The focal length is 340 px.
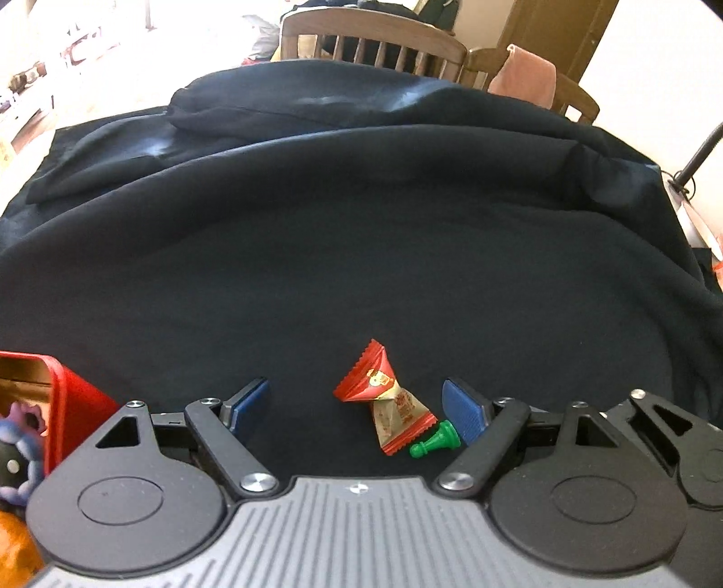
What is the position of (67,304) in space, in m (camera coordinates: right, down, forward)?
(-0.190, 0.002, 0.162)

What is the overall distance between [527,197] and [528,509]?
0.29 m

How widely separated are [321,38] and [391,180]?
703 millimetres

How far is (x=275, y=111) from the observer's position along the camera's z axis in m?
0.25

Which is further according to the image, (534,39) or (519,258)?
(534,39)

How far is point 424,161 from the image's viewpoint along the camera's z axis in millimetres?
227

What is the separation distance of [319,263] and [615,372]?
0.800 feet

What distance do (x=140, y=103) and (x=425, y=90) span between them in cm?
239.5

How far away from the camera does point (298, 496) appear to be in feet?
0.17

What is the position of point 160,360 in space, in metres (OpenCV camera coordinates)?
(-0.109, 0.033, 0.164)

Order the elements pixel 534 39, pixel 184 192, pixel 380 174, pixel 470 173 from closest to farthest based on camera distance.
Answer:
pixel 184 192 → pixel 380 174 → pixel 470 173 → pixel 534 39

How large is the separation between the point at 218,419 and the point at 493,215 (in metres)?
0.25

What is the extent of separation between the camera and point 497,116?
26.4cm

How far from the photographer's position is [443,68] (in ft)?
2.23

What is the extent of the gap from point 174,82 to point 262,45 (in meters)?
0.77

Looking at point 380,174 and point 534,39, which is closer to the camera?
point 380,174

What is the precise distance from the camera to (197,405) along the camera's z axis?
96mm

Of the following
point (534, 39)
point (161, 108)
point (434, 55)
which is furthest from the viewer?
point (534, 39)

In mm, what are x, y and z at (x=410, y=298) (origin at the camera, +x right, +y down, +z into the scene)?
(34, -2, 210)

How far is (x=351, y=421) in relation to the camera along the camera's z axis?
0.17 m

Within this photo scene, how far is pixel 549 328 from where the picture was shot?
217 mm

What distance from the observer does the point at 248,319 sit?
0.18 m

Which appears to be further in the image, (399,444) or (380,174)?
(380,174)
